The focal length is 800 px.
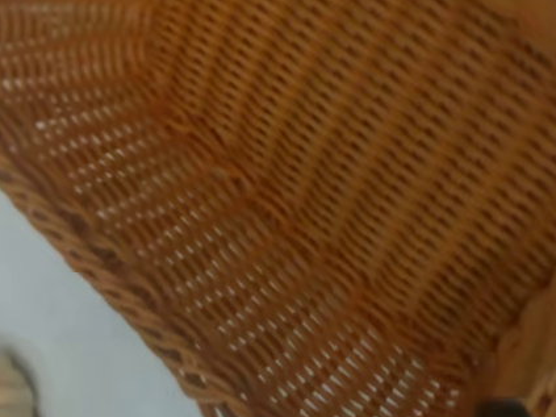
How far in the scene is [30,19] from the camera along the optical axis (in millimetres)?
352

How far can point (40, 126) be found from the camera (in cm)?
35.7

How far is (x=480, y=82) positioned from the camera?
0.294 m

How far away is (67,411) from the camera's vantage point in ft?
1.717

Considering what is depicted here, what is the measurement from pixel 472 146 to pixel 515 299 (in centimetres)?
6.0

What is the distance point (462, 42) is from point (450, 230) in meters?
0.071

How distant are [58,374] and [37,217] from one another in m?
0.215

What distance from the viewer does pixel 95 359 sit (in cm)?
49.0

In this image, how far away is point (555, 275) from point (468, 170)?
0.051m

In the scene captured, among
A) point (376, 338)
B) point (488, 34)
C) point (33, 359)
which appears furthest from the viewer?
point (33, 359)

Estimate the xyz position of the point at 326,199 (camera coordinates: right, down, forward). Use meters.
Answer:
(0.021, -0.004, 0.344)

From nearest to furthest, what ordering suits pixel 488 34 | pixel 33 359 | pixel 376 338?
pixel 488 34 < pixel 376 338 < pixel 33 359

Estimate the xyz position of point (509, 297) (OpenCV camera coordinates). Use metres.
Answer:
(0.088, 0.034, 0.300)

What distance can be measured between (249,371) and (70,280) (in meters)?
0.217

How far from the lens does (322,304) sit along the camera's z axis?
33.2 cm

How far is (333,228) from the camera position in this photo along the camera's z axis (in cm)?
34.5

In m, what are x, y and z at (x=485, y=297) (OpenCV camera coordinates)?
(0.081, 0.035, 0.306)

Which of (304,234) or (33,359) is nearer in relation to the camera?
(304,234)

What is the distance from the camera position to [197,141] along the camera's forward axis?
376 millimetres

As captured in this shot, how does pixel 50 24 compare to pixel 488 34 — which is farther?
pixel 50 24

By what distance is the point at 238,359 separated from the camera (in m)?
0.306

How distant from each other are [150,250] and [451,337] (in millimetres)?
128
